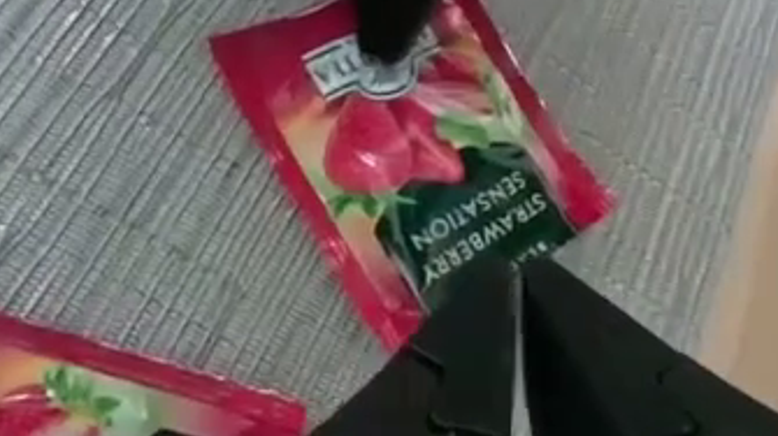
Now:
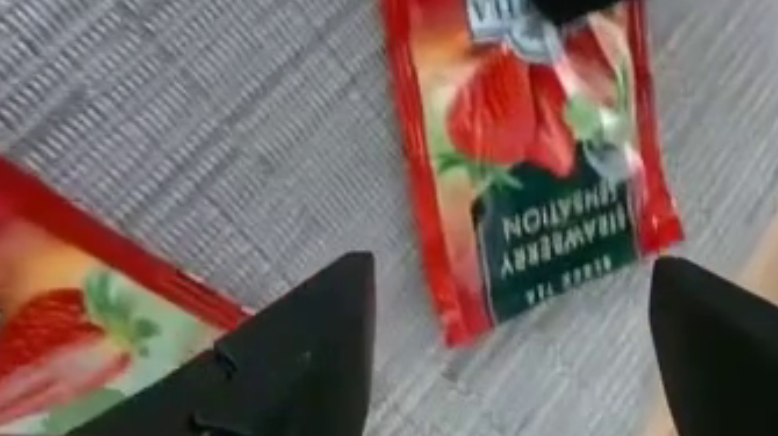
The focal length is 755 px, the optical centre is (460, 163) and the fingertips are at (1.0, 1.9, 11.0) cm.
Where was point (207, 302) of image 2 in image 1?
[156, 373]
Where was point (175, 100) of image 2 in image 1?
[86, 224]
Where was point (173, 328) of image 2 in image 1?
[130, 398]
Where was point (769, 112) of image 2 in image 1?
[693, 69]
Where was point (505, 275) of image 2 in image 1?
[431, 281]
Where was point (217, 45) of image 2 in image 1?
[107, 173]
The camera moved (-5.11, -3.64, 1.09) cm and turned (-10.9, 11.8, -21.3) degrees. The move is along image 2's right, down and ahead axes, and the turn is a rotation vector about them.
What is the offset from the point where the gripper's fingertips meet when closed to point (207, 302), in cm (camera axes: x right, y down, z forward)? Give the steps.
In image 1: (156, 373)
Lens distortion: small
Corrected for the turn = (156, 373) rotated by (10.9, -11.8, 21.3) degrees = (-69, 77)
Shift in x = -69 - 207 = -276 px
Pixels from centre = -69 - 460 = -529 px
Depth = (focal length * move right - pixels from centre * move ahead) / shift = (755 * (-5.11) - (-529) * 1.09) / (-276) = (-3858.05 - (-576.61)) / (-276) = -3281.44 / (-276) = 11.9 cm
Right of the camera = (x - centre x) * depth / focal length = (207 - 460) * 11.9 / 755 = -4.0 cm
Down from the camera = (y - centre y) * depth / focal length = (302 - 163) * 11.9 / 755 = 2.2 cm
Offset = (right, down, depth) - fingertips = (-4.0, 2.2, 11.9) - (1.0, 1.9, 11.0) = (-5.0, 0.3, 0.9) cm
Is that point where the fingertips would close? no
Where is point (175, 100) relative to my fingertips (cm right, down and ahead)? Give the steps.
In image 1: (86, 224)
Lens distortion: small
Corrected for the turn = (86, 224) rotated by (10.9, -11.8, 21.3) degrees = (-109, -114)
Shift in x = -109 - 175 = -284 px
Pixels from centre = -109 - 460 = -569 px
Depth = (focal length * move right - pixels from centre * move ahead) / shift = (755 * (-5.11) - (-569) * 1.09) / (-284) = (-3858.05 - (-620.21)) / (-284) = -3237.84 / (-284) = 11.4 cm
Right of the camera = (x - centre x) * depth / focal length = (175 - 460) * 11.4 / 755 = -4.3 cm
Down from the camera = (y - centre y) * depth / focal length = (100 - 163) * 11.4 / 755 = -1.0 cm
Offset = (right, down, depth) - fingertips = (-4.3, -1.0, 11.4) - (1.0, 1.9, 11.0) = (-5.3, -2.9, 0.4) cm
Is that point where the fingertips would close? no
